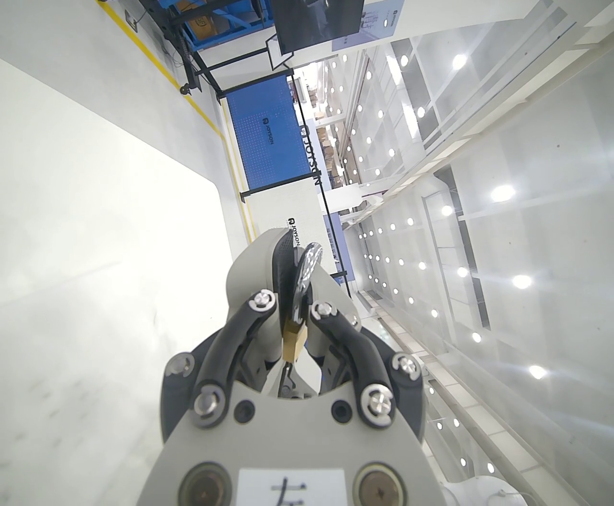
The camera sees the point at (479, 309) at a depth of 4.69 m.
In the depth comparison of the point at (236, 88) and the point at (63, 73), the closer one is the point at (63, 73).
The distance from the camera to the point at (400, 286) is 7.43 m.
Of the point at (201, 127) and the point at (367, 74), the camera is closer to the point at (201, 127).
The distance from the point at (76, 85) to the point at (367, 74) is 6.69 m.
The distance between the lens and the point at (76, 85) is 0.98 m.
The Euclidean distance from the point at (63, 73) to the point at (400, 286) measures 8.10 m.
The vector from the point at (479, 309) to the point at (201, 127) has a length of 5.97 m.
